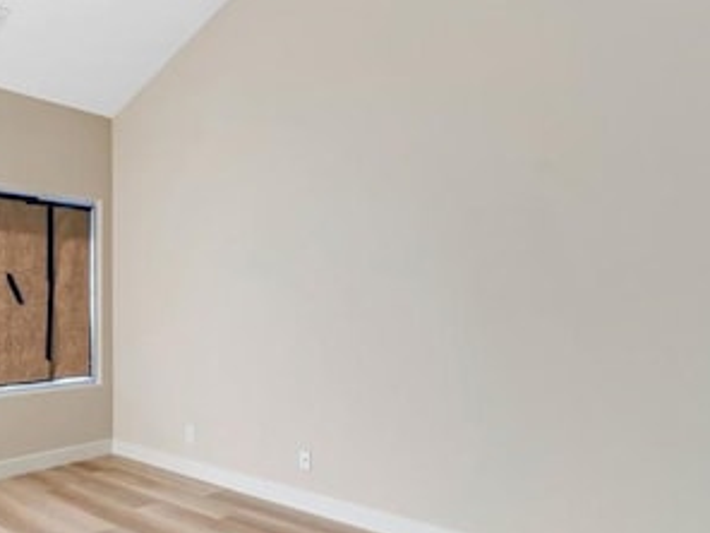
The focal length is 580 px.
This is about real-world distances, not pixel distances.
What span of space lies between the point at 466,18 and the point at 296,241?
1.42m

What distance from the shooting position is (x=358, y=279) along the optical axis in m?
3.25

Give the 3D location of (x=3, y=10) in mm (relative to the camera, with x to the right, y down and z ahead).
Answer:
(-2053, -1499, 3041)

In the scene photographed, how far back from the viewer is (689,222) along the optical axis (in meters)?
2.61

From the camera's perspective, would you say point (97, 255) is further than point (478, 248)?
Yes

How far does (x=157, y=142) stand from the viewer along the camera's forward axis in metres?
4.10

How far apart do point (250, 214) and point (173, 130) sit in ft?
3.23

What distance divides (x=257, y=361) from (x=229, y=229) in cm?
88

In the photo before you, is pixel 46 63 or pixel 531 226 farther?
pixel 46 63

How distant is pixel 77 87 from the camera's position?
12.7 ft

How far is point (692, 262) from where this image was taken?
2.60 meters

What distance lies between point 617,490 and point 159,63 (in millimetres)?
3680

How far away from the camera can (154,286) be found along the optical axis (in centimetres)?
408

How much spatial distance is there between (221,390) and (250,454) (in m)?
0.45

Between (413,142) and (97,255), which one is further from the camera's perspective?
(97,255)

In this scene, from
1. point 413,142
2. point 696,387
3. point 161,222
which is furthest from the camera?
point 161,222

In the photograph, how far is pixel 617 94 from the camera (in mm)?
2729

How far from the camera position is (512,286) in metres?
2.88

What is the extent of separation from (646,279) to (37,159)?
365cm

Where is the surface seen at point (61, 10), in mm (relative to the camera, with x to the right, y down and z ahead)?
(-1792, -1556, 3243)

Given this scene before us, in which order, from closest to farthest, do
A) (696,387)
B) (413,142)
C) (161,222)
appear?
1. (696,387)
2. (413,142)
3. (161,222)

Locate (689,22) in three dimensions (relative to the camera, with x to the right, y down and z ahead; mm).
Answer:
(1205, -924, 2620)

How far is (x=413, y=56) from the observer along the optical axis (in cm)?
315
